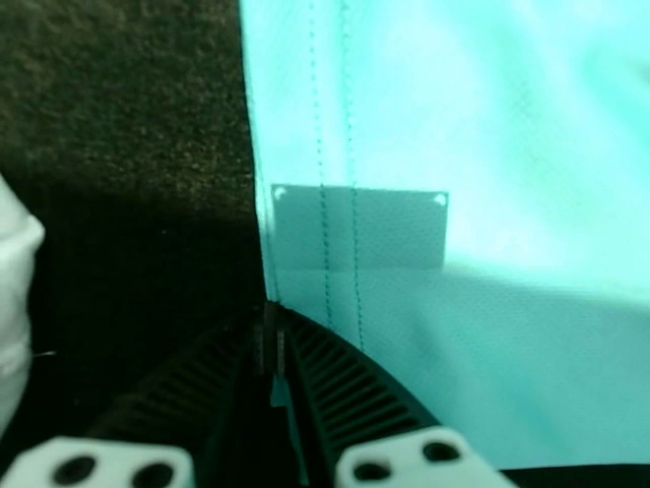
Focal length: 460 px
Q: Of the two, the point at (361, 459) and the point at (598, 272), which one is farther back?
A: the point at (598, 272)
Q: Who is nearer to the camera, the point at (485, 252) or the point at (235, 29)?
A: the point at (235, 29)
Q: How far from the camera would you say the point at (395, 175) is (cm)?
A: 11.3 centimeters
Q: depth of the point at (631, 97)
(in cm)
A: 10.8 centimeters
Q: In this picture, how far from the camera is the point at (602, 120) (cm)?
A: 11.0 centimeters
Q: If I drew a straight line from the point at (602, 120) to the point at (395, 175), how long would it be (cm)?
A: 5.0 centimeters
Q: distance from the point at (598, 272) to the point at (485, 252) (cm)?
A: 3.1 centimeters
